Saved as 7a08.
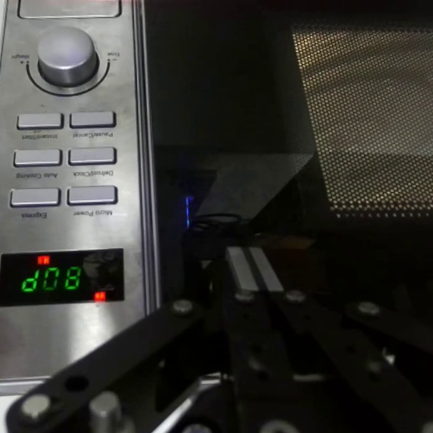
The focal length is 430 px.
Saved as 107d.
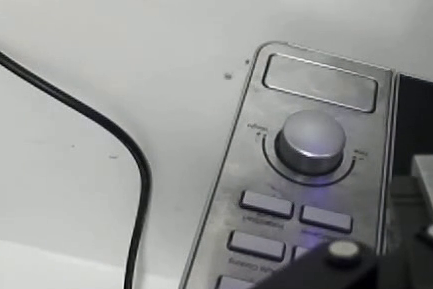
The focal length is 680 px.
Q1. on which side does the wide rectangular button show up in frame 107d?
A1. right

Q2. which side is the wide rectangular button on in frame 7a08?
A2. left

